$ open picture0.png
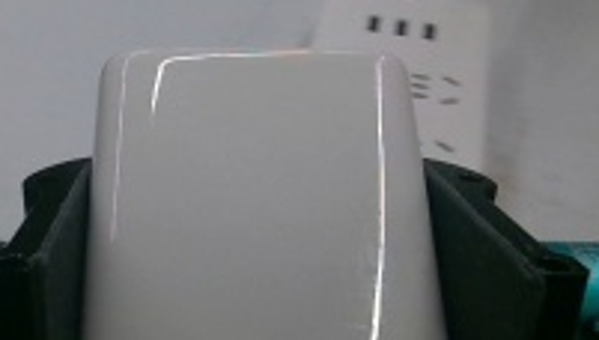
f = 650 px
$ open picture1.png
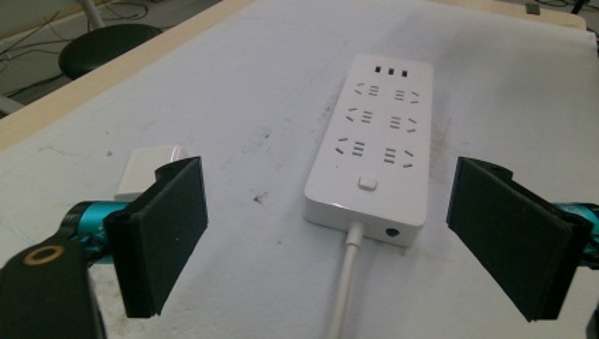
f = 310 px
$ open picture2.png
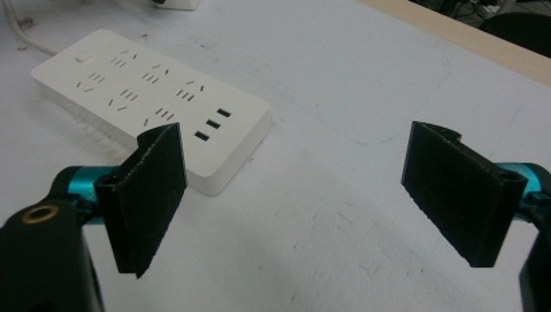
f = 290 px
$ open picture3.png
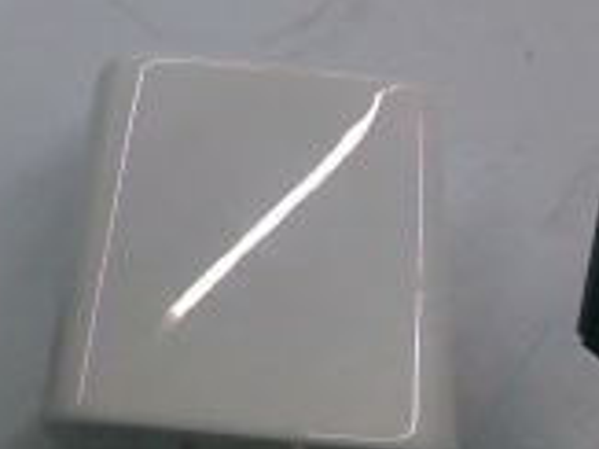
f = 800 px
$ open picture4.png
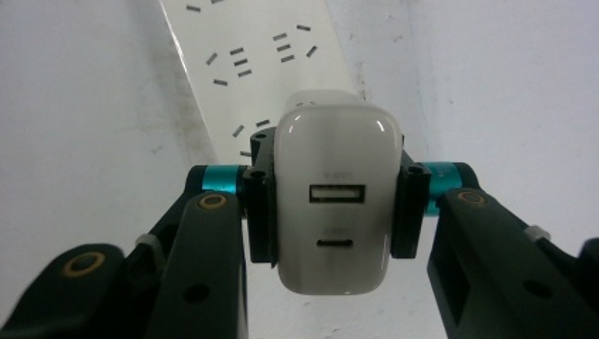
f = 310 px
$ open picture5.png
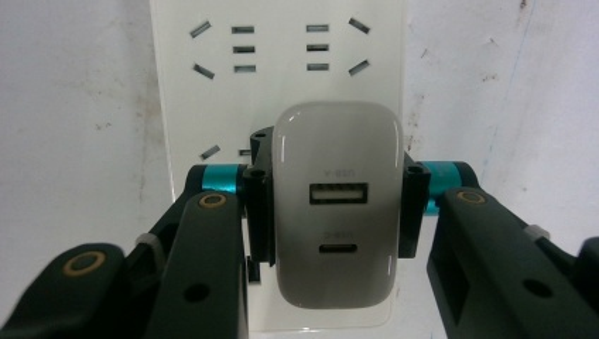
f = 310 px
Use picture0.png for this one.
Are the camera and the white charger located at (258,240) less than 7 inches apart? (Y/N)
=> Y
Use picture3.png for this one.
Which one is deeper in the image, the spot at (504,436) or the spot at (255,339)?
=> The spot at (504,436) is further.
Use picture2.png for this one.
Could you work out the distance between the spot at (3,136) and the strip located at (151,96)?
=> Looks like 5.7 inches.
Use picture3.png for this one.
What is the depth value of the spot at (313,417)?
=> 3.5 inches.
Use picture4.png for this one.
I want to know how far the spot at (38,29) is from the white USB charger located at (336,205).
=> 8.7 inches or so.
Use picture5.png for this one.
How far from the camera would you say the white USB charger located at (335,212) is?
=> Roughly 3.4 inches from the viewpoint.
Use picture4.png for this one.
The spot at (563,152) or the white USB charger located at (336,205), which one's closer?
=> The white USB charger located at (336,205) is in front.
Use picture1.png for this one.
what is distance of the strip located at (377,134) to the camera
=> 10.3 inches, roughly.
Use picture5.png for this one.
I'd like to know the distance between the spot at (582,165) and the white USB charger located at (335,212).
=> About 5.5 inches apart.
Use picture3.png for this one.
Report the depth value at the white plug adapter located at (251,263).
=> It's 3.7 inches away.
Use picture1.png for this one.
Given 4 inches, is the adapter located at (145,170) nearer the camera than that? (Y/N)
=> N
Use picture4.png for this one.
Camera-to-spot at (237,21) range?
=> Depth: 6.6 inches.
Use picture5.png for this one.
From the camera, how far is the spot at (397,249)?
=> Approximately 3.5 inches.
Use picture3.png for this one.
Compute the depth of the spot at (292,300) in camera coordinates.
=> It's roughly 3.7 inches from the lens.
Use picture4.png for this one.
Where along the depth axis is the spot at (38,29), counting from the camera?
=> The depth is 7.4 inches.
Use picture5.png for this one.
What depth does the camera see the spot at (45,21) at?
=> Somewhere near 5.1 inches.
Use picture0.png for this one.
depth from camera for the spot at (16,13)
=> Roughly 15.3 inches.
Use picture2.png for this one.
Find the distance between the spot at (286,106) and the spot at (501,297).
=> It comes to 8.4 inches.
